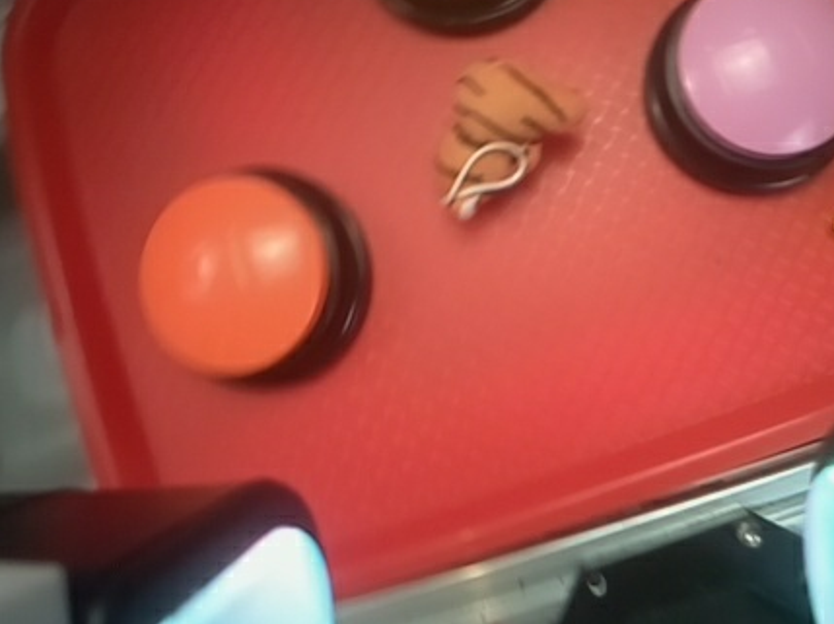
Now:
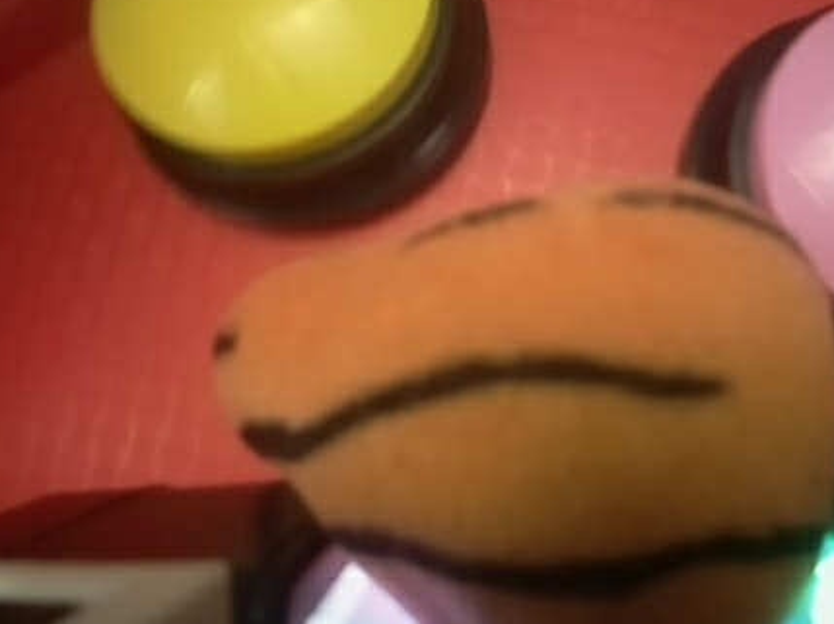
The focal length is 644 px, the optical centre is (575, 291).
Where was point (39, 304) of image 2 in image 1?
[280, 35]
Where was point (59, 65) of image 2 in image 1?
out of view
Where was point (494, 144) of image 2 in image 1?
[552, 11]
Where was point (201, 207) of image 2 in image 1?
[384, 5]
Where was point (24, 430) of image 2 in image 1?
[254, 100]
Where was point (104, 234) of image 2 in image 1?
[326, 6]
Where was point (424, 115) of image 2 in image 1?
out of view
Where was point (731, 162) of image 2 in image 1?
[670, 41]
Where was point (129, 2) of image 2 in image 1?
out of view
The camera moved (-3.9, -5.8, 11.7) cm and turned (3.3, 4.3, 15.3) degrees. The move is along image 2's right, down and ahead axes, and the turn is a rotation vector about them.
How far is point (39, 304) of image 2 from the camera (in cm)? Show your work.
Same point in image 1: (280, 35)
Lens distortion: too large to triangulate
Depth by eye ≈ 14.7 cm
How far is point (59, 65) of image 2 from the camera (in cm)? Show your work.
Same point in image 1: out of view, so can't triangulate
Depth by eye ≈ 15.4 cm
